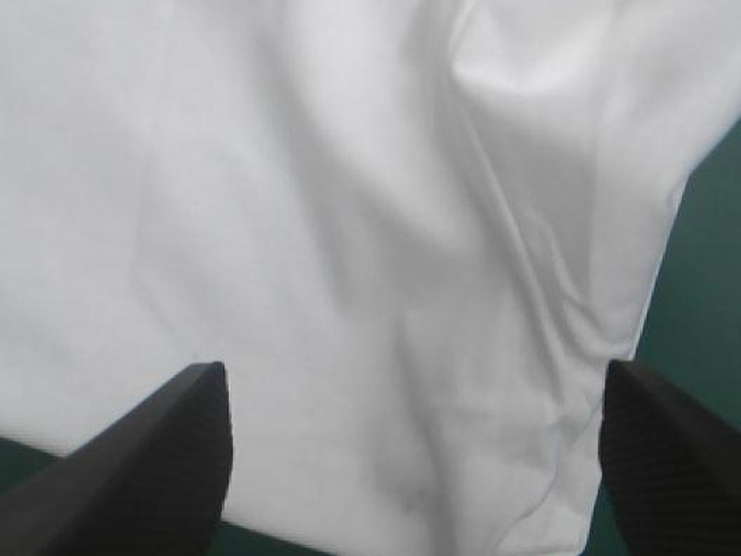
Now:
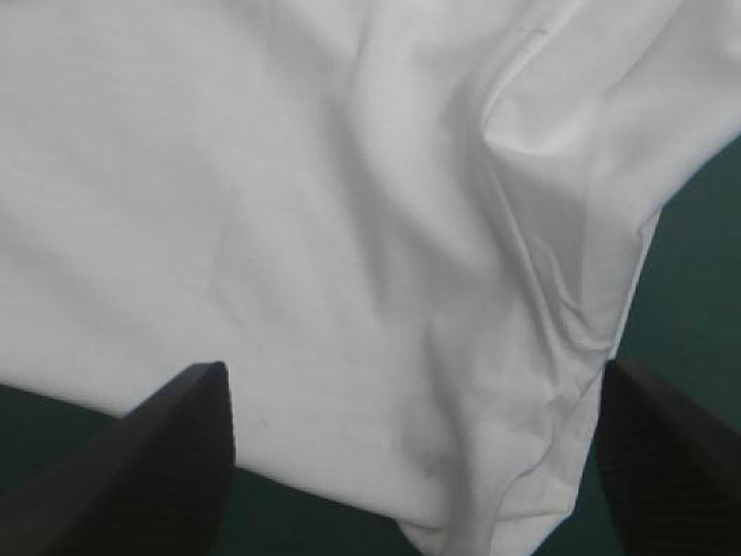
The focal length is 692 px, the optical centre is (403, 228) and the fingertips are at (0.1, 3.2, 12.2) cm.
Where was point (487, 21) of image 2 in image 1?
out of view
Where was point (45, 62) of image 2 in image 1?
out of view
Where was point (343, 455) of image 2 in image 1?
[302, 487]
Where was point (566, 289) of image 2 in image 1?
[569, 277]
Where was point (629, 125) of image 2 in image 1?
[652, 44]
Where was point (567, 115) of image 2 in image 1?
[566, 35]
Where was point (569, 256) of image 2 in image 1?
[572, 232]
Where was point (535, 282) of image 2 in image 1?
[529, 269]
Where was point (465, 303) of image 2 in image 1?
[442, 296]
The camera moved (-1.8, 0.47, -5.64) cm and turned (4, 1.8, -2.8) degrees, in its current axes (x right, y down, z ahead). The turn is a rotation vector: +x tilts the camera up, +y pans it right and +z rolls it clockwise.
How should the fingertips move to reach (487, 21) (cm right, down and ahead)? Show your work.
Match in image 1: out of view, so can't triangulate
Estimated depth ≈ 24.1 cm
Right of the camera = (x − centre x) × depth ÷ focal length = (487 − 403) × 24.1 ÷ 692 = 2.9 cm
Down from the camera = (y − centre y) × depth ÷ focal length = (21 − 228) × 24.1 ÷ 692 = -7.2 cm
Offset = (right, down, depth) − fingertips = (2.9, -7.2, 24.1) − (0.1, 3.2, 12.2) = (2.8, -10.4, 11.9) cm
Between the fingers? no
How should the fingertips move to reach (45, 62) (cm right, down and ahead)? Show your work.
Match in image 1: out of view, so can't triangulate
Estimated depth ≈ 27.5 cm
Right of the camera ≈ -14.0 cm
Down from the camera ≈ -6.5 cm
Offset = (right, down, depth) − fingertips = (-14.0, -6.5, 27.5) − (0.1, 3.2, 12.2) = (-14.1, -9.7, 15.3) cm
Between the fingers? no
